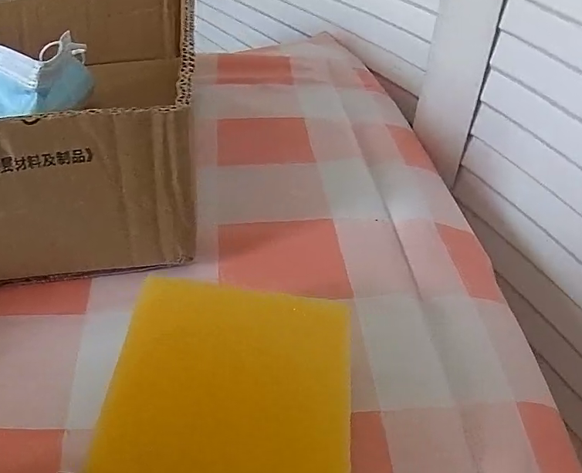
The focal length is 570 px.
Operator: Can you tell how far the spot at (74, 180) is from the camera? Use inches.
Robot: 8.1
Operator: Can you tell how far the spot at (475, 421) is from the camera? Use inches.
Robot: 7.6
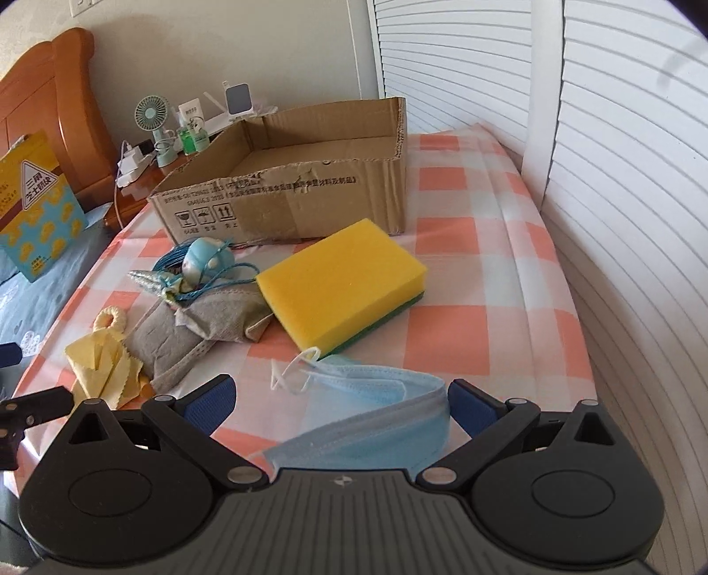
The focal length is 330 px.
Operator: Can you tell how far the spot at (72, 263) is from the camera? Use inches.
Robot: 22.3
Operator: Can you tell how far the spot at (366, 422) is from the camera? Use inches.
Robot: 4.7
